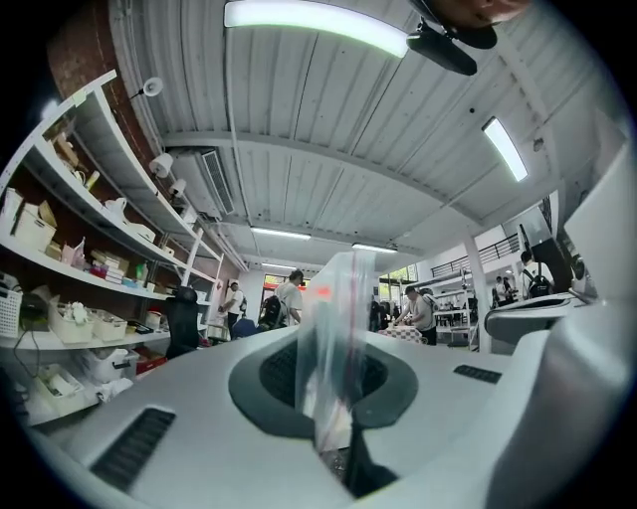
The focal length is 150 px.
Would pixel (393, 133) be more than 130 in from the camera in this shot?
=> no
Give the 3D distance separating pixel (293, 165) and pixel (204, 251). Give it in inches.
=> around 76 in
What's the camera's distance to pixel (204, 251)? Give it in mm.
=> around 2123 mm
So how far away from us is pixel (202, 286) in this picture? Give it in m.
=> around 2.40 m
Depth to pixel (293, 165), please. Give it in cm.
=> around 189 cm
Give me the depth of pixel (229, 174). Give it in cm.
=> around 198 cm
